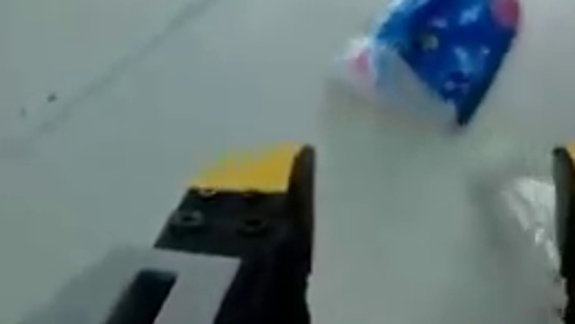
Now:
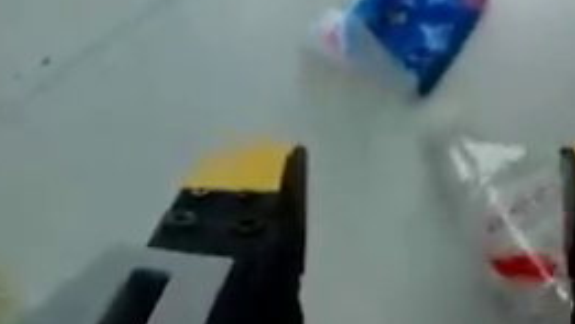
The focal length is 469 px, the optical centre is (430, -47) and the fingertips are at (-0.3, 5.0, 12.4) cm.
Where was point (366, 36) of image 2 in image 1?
[398, 64]
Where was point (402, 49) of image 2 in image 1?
[436, 77]
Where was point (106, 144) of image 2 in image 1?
[121, 186]
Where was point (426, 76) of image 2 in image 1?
[464, 104]
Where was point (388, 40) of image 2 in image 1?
[422, 68]
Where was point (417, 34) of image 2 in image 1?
[451, 58]
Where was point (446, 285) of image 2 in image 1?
out of view
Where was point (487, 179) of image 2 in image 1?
[546, 227]
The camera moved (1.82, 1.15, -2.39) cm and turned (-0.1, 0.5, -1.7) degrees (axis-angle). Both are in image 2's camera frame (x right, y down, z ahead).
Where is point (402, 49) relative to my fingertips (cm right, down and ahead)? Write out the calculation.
In image 1: (436, 77)
Lens distortion: small
With the camera's turn undone = (436, 77) rotated by (0.1, -0.5, 1.7) degrees = (428, 76)
Parallax in y = 76 − 49 = 27 px
Pixels from centre = 76 − (-47) = 123 px
Depth = (focal length × move down − pixels from centre × move ahead) / parallax = (469 × 1.15 − 123 × (-2.39)) / 27 = (539.35 − (-293.97)) / 27 = 833.32 / 27 = 30.9 cm
Right of the camera = (x − centre x) × depth / focal length = (402 − 430) × 30.9 / 469 = -1.8 cm
Down from the camera = (y − centre y) × depth / focal length = (49 − (-47)) × 30.9 / 469 = 6.3 cm
From the fingertips = (right, down, depth) − fingertips = (-1.8, 6.3, 30.9) − (-0.3, 5.0, 12.4) = (-1.5, 1.3, 18.5) cm
If I closed now, would that point be between the fingertips? no
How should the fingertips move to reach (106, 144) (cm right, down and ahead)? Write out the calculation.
In image 1: (121, 186)
Lens distortion: too large to triangulate
Estimated depth ≈ 24.1 cm
Right of the camera ≈ -21.9 cm
Down from the camera ≈ 12.9 cm
From the fingertips = (right, down, depth) − fingertips = (-21.9, 12.9, 24.1) − (-0.3, 5.0, 12.4) = (-21.6, 7.9, 11.7) cm
If I closed now, would that point be between the fingertips? no
